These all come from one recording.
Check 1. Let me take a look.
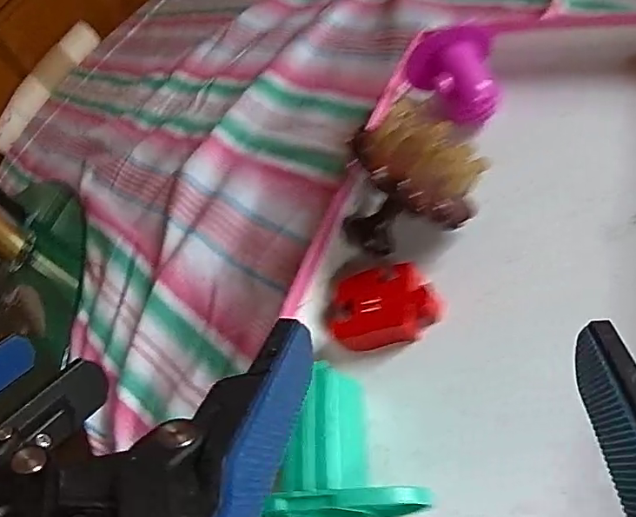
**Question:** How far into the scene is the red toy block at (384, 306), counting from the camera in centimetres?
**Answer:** roughly 23 cm

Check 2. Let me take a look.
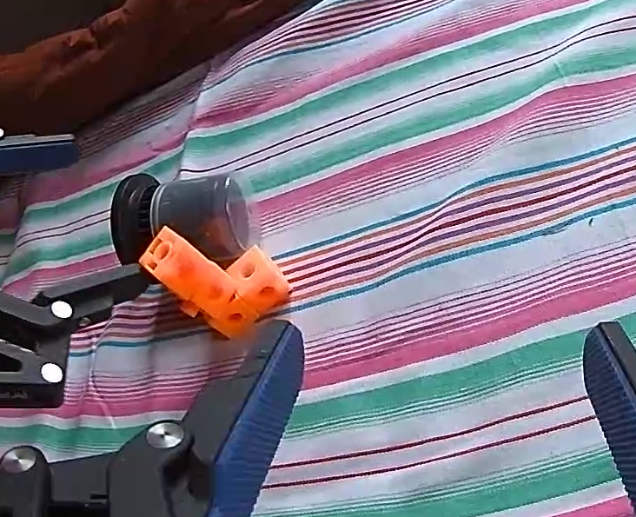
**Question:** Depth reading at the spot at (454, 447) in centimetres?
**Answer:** roughly 18 cm

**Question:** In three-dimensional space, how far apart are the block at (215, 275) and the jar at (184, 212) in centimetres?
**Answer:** roughly 4 cm

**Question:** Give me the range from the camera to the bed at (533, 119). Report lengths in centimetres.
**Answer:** roughly 23 cm

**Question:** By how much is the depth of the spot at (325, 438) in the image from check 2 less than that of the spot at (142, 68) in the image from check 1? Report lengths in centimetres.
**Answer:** 41 cm

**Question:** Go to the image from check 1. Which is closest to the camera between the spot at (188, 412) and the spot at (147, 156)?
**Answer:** the spot at (188, 412)

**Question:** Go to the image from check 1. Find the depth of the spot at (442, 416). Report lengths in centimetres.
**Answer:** roughly 21 cm

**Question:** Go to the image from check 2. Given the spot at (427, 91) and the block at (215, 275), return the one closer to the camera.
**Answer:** the block at (215, 275)

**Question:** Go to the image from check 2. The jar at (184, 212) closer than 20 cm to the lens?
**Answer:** no

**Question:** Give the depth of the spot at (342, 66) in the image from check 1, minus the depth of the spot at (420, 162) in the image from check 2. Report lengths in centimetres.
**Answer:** 14 cm

